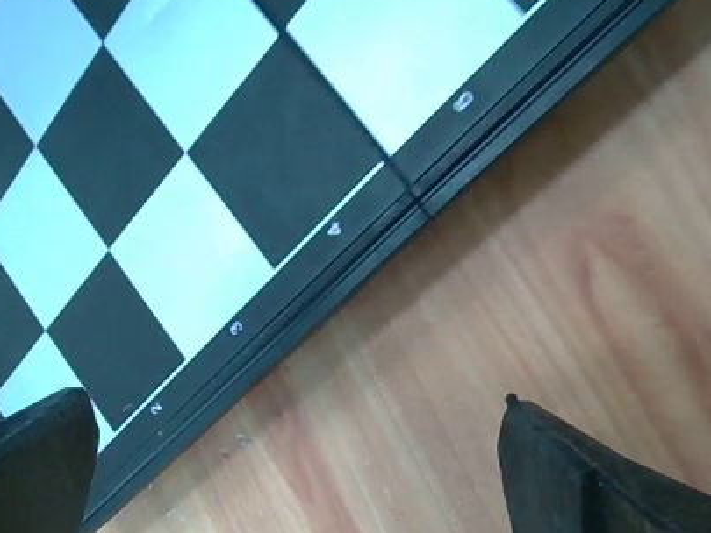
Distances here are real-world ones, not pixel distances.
The vector from point (632, 291) to point (106, 44) has a length of 13.4 cm.
The camera sees point (392, 239) at a depth of 15.5 cm.
Straight-line distance, point (37, 323) to point (462, 370): 11.8 cm.
The scene depth at point (267, 118) is 16.5 cm.
The scene depth at point (37, 323) is 20.6 cm.
